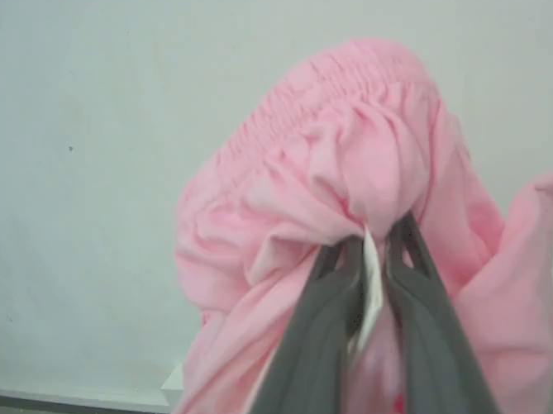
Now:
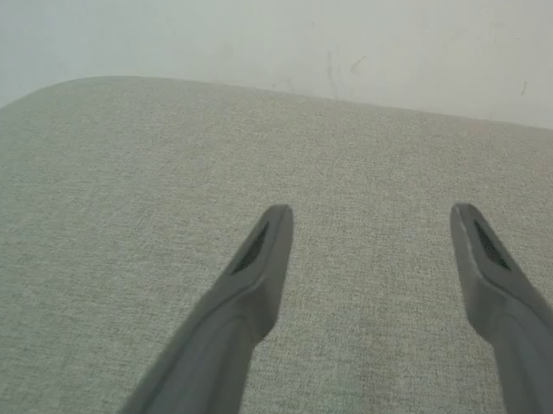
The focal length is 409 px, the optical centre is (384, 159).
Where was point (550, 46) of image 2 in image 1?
out of view
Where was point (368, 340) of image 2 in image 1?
out of view
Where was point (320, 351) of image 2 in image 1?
out of view
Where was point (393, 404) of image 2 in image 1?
out of view
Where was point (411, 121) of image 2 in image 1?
out of view
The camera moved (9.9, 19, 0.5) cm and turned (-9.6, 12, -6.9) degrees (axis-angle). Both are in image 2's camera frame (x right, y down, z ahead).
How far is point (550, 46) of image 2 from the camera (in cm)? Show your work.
In image 1: out of view, so can't triangulate
Estimated depth: about 52.2 cm
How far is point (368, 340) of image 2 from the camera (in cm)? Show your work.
In image 1: out of view, so can't triangulate
Estimated depth: about 18.6 cm
